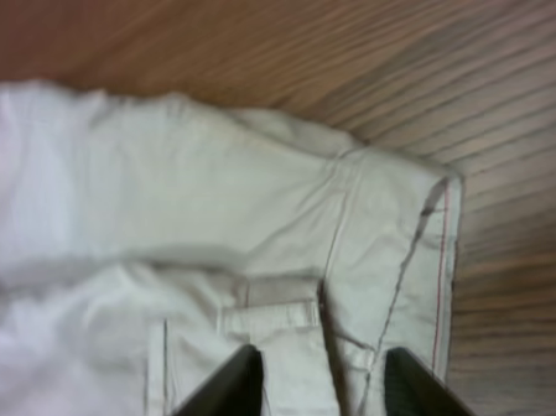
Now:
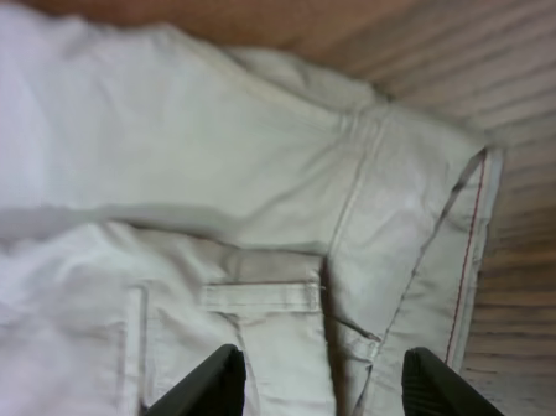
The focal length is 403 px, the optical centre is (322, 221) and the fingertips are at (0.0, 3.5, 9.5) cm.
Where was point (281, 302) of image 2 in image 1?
[286, 321]
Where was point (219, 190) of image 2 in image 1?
[225, 229]
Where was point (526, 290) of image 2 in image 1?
[495, 295]
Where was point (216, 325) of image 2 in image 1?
[230, 345]
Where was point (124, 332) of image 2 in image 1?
[147, 361]
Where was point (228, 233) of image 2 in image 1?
[236, 265]
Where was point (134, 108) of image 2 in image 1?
[148, 166]
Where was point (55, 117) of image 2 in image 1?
[75, 178]
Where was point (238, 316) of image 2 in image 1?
[249, 335]
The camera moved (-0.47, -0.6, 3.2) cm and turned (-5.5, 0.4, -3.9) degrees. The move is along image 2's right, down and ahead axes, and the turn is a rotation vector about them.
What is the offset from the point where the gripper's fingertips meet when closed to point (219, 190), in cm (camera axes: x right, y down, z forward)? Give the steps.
In image 1: (225, 229)
Lens distortion: small
Corrected for the turn = (225, 229) rotated by (5.5, -0.4, 3.9) degrees = (223, 184)
Shift in y = 184 - 190 = -6 px, too small to triangulate
Depth by eye ~ 22.2 cm
Right of the camera = (x - centre x) * depth / focal length = (219 - 322) * 22.2 / 403 = -5.7 cm
Down from the camera = (y - centre y) * depth / focal length = (190 - 221) * 22.2 / 403 = -1.7 cm
From the fingertips = (right, down, depth) - fingertips = (-5.7, -1.7, 22.2) - (0.0, 3.5, 9.5) = (-5.7, -5.2, 12.7) cm
Would the fingertips close on that exact spot? no
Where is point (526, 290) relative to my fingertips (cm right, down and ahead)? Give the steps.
In image 1: (495, 295)
Lens distortion: small
Corrected for the turn = (495, 295) rotated by (5.5, -0.4, 3.9) degrees = (485, 267)
Shift in x = 485 - 526 = -41 px
Pixels from centre = 485 - 322 = 163 px
Depth = (focal length * move right - pixels from centre * move ahead) / shift = (403 * (-0.47) - 163 * 3.2) / (-41) = (-189.41 - 521.6) / (-41) = -711.01 / (-41) = 17.3 cm
Right of the camera = (x - centre x) * depth / focal length = (526 - 322) * 17.3 / 403 = 8.8 cm
Down from the camera = (y - centre y) * depth / focal length = (290 - 221) * 17.3 / 403 = 3.0 cm
From the fingertips = (right, down, depth) - fingertips = (8.8, 3.0, 17.3) - (0.0, 3.5, 9.5) = (8.8, -0.5, 7.8) cm
Would the fingertips close on that exact spot? no
